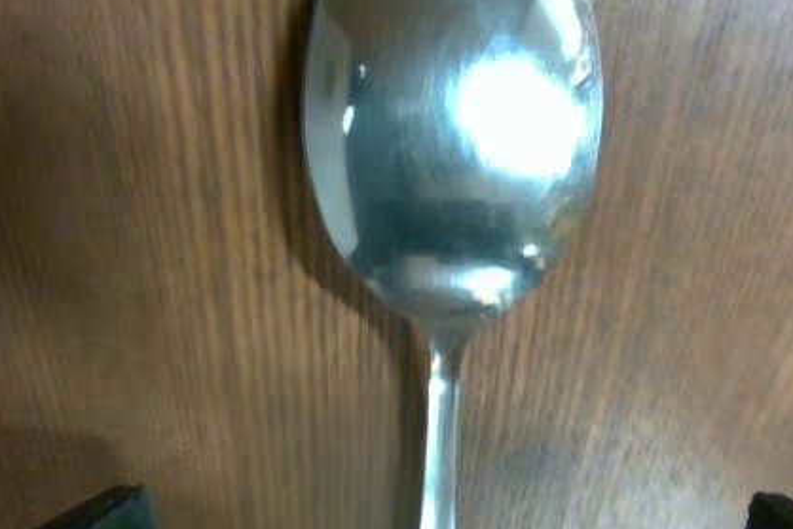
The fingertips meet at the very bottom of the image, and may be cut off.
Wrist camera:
### Would the tool's pointing direction hit within 3 centimetres of the spoon at (452, 90)? Yes or no?
No.

